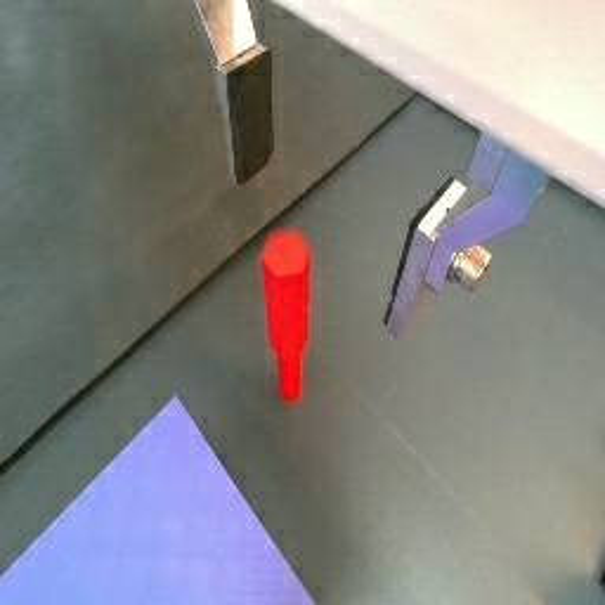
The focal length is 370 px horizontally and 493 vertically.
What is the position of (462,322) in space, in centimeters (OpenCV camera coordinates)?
(12.3, 1.0, 27.1)

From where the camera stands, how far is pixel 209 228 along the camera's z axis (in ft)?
0.918

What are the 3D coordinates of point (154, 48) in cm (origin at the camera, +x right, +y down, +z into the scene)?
(-9.7, -13.3, 25.4)

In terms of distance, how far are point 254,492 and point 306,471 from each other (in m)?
0.032

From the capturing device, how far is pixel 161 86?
0.844ft

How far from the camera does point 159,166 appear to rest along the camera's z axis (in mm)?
259

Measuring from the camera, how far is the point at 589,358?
25.7 centimetres

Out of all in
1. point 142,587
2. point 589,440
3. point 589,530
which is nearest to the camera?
point 142,587

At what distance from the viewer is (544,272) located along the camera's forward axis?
0.959 feet

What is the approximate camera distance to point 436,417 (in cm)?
23.8

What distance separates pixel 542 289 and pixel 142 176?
304 millimetres

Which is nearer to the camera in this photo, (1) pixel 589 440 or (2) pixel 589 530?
(2) pixel 589 530

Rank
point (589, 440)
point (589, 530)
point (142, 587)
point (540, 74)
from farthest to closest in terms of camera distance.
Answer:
1. point (589, 440)
2. point (589, 530)
3. point (142, 587)
4. point (540, 74)

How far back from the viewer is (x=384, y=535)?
0.206 metres

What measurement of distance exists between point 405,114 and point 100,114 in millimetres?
294

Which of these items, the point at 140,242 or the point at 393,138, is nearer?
the point at 140,242

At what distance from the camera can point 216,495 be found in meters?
0.164

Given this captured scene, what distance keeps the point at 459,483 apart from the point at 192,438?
156 mm

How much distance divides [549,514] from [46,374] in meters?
0.307

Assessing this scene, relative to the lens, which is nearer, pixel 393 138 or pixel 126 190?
pixel 126 190

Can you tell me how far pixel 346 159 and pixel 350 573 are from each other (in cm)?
26.7

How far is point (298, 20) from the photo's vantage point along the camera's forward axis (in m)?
0.313

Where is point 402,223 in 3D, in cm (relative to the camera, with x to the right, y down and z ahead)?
(9.2, -5.3, 31.8)
